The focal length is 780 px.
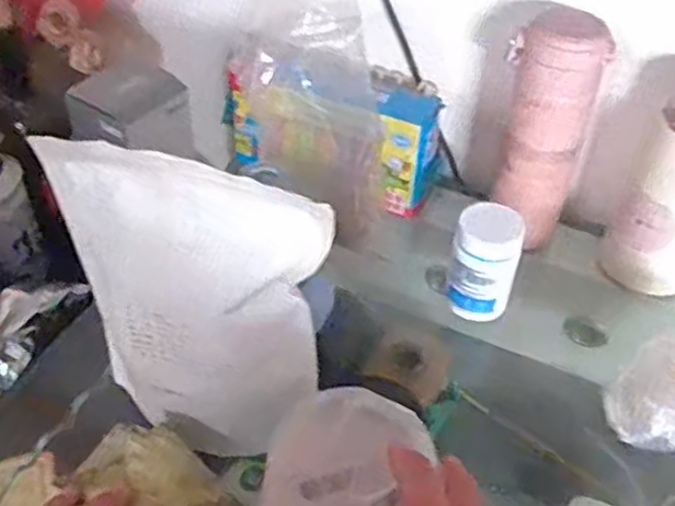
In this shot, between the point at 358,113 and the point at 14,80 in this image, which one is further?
the point at 14,80

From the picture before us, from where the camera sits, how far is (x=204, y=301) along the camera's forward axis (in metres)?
0.441

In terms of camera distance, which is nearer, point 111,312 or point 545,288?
point 111,312

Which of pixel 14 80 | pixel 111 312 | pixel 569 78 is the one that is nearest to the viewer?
pixel 111 312

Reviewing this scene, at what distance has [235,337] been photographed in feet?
1.495

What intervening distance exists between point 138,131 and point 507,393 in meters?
0.539

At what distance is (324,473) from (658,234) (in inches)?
14.47

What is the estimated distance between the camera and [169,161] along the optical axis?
417 millimetres

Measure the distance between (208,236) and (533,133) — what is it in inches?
12.84

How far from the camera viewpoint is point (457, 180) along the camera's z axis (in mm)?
805

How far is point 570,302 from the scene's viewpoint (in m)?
0.894

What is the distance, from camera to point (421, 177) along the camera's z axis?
2.382ft

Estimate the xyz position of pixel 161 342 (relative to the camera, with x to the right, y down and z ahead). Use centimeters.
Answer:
(-10.8, 5.5, 47.2)

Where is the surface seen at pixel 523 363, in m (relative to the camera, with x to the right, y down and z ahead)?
(0.220, 0.131, 0.927)

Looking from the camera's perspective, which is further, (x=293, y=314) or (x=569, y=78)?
(x=569, y=78)

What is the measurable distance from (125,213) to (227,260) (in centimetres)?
6.7

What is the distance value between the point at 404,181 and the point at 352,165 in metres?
0.091

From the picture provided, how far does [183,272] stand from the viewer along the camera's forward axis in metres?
0.443

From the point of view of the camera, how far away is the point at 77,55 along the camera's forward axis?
2.604 feet

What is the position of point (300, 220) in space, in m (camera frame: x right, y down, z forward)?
(-0.019, -0.017, 0.408)

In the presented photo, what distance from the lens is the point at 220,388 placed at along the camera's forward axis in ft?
1.591

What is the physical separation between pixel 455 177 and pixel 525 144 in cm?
16.0

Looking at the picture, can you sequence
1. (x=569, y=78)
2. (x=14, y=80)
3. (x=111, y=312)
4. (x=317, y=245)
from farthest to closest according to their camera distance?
(x=14, y=80) → (x=569, y=78) → (x=111, y=312) → (x=317, y=245)
